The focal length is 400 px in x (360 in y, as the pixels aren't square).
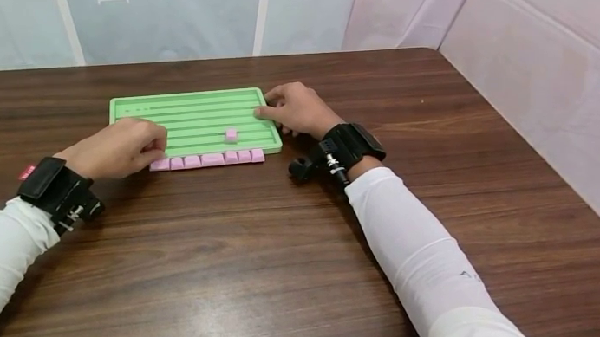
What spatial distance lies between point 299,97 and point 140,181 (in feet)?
0.820

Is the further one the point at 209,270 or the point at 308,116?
the point at 308,116

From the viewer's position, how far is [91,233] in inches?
16.61

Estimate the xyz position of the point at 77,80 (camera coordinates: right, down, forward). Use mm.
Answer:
(-368, -165, 617)

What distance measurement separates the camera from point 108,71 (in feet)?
2.158

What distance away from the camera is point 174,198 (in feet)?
1.592

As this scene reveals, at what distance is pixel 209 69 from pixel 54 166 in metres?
0.396

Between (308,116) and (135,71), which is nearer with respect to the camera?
(308,116)

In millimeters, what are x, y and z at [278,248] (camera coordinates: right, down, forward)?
(-25, 102, 459)

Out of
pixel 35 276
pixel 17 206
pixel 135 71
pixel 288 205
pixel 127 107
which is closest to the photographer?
pixel 17 206

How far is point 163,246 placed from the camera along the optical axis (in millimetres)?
431

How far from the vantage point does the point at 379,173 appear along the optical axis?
47.7 centimetres

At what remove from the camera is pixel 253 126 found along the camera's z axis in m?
0.580

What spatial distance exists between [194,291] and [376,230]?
8.18 inches

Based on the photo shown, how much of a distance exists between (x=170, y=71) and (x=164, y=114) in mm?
140

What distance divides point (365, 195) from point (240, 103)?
25.9 cm

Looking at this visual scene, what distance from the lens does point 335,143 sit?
507mm

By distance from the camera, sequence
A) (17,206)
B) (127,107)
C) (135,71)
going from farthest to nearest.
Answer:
1. (135,71)
2. (127,107)
3. (17,206)

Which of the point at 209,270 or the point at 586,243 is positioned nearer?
the point at 209,270

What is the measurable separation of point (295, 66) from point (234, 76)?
0.123 metres

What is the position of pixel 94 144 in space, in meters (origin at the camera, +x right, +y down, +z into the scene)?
(-0.218, -0.029, 0.398)

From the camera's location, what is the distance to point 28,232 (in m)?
0.330

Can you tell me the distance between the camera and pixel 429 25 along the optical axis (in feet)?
2.626
